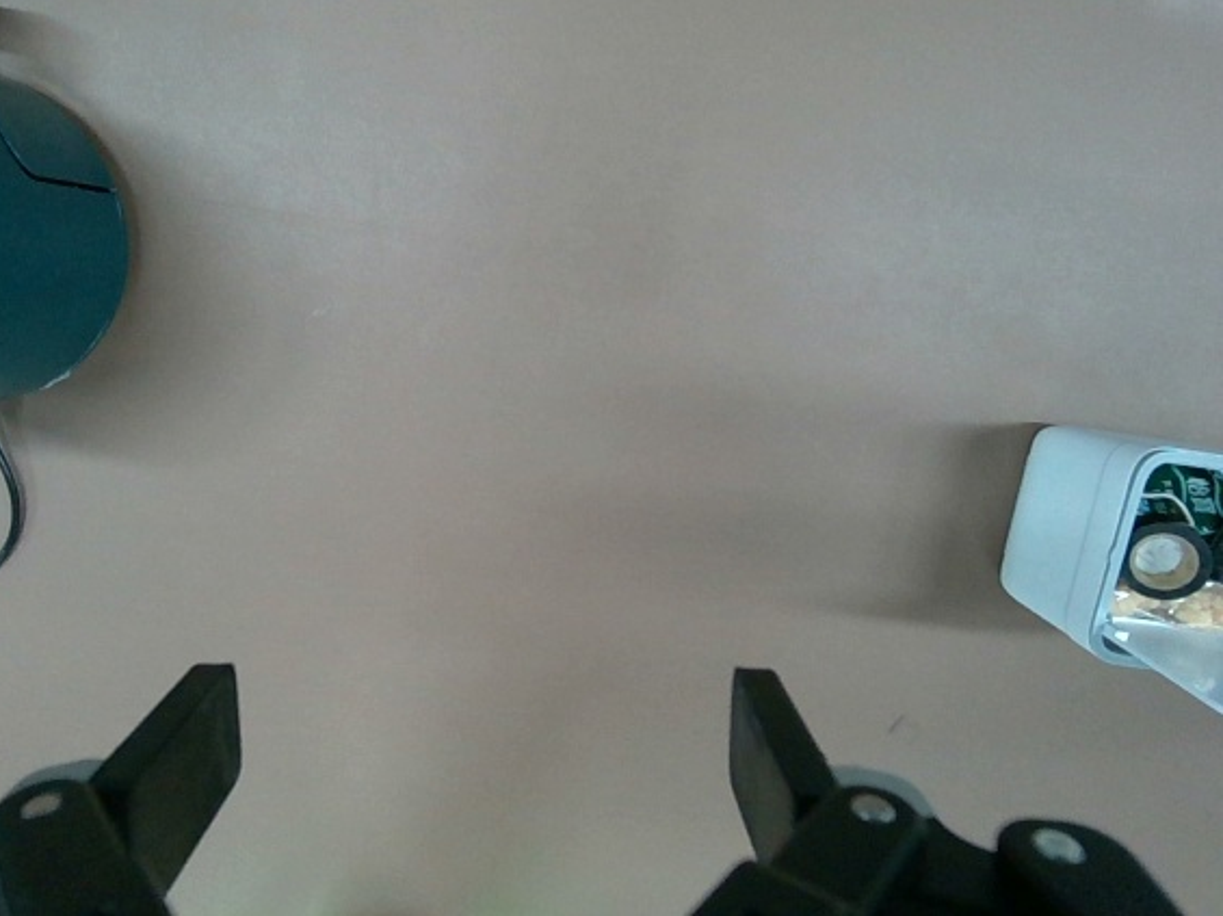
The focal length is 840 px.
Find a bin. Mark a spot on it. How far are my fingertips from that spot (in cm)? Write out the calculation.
Where the fingertips would meet: at (484, 722), depth ≈ 16.4 cm
Bin: at (1083, 535), depth ≈ 57.2 cm
Forward = object depth - fingertip depth = 57.2 - 16.4 = 40.8 cm
Right of the fingertips ≈ 38.6 cm
Down from the fingertips ≈ 2.7 cm
Distance = √(forward² + right² + down²) = √(40.8² + 38.6² + 2.7²) = 56.2 cm
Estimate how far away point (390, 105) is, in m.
0.600
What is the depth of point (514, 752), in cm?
68.3
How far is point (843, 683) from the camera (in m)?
0.681
